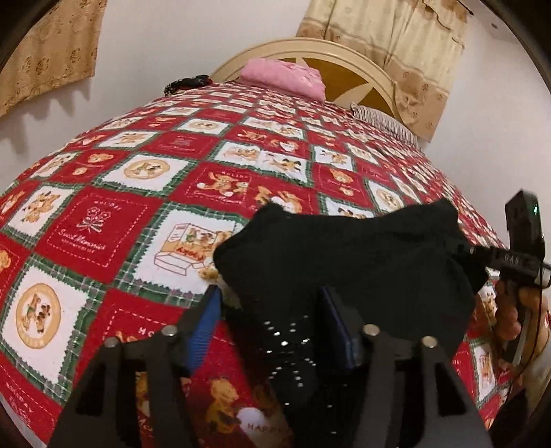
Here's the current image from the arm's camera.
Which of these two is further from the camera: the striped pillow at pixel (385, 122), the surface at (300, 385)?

the striped pillow at pixel (385, 122)

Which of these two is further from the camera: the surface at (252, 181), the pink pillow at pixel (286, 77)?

the pink pillow at pixel (286, 77)

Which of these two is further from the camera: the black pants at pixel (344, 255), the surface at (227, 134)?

the surface at (227, 134)

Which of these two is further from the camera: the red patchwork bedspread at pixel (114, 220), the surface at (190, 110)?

the surface at (190, 110)

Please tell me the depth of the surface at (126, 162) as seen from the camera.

around 19.1 cm

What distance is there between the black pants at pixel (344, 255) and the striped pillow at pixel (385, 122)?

around 145.6 cm

